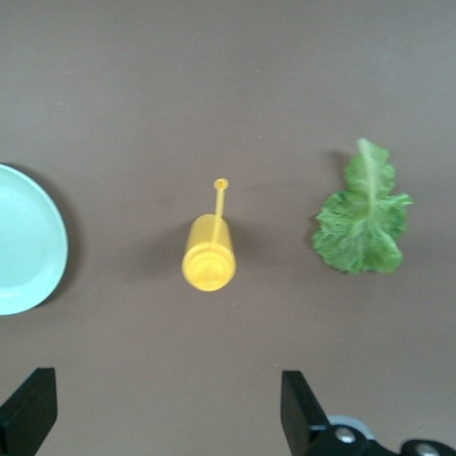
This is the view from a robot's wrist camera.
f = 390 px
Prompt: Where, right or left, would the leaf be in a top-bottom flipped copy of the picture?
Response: right

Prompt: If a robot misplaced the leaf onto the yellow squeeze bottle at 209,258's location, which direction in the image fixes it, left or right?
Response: right

